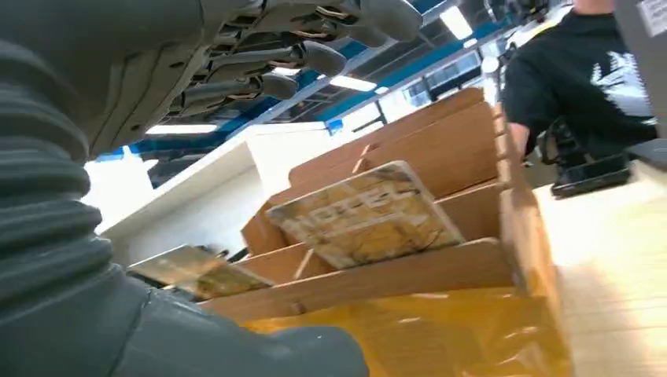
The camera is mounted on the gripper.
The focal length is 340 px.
<question>What's the camera depth reading for the spot at [639, 48]? I need it in cm. Return JSON.</question>
<answer>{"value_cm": 28.2}</answer>
<question>Distance of the spot at [642, 46] from the lens? I need it in cm. Return JSON.</question>
<answer>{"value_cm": 28.1}</answer>
